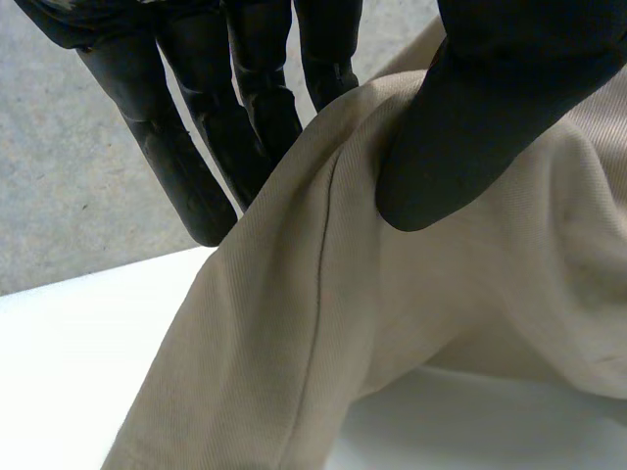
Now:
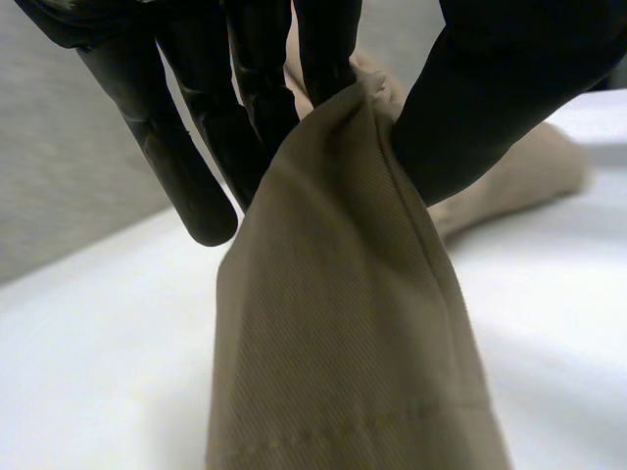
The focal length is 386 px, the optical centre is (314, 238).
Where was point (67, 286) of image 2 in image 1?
[139, 300]
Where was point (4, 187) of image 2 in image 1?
[102, 172]
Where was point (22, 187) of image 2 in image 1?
[119, 176]
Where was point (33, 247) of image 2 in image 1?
[112, 242]
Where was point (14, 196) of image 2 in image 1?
[109, 184]
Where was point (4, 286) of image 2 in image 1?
[72, 279]
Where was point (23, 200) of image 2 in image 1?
[116, 190]
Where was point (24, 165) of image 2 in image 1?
[127, 153]
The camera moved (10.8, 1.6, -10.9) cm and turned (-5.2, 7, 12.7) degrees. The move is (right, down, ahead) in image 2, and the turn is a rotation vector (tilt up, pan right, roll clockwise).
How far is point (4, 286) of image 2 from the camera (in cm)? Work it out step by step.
Match in image 1: (72, 279)
Lens distortion: small
Without the rotation = (72, 279) rotated by (5.2, -7, -12.7) degrees = (17, 308)
Shift in y = 308 - 286 = 22 px
Pixels from centre = 308 - 238 = 70 px
Depth = (focal length * move down - pixels from centre * move ahead) / shift = (386 * 1.6 - 70 * (-10.9)) / 22 = (617.6 - (-763)) / 22 = 1380.6 / 22 = 62.8 cm
